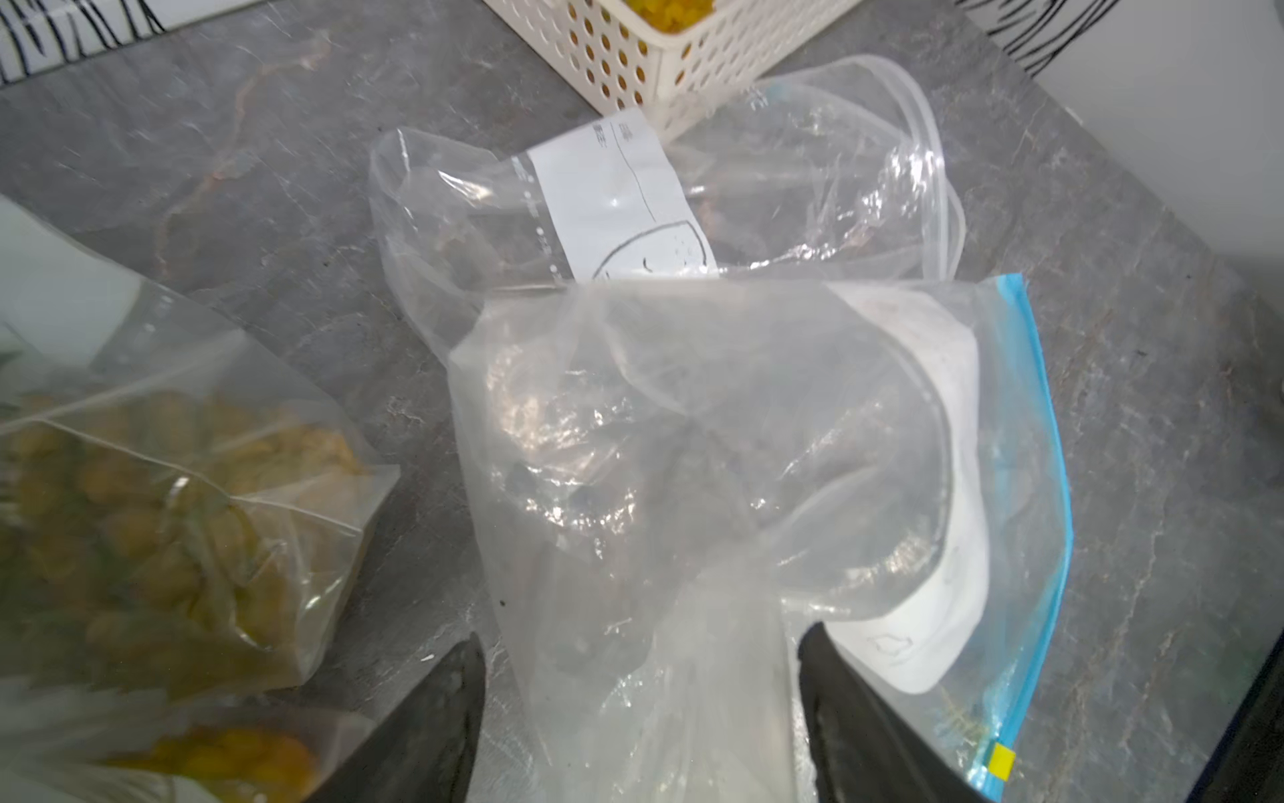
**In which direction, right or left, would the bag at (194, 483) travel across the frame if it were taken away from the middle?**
left

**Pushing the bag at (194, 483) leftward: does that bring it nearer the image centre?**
no

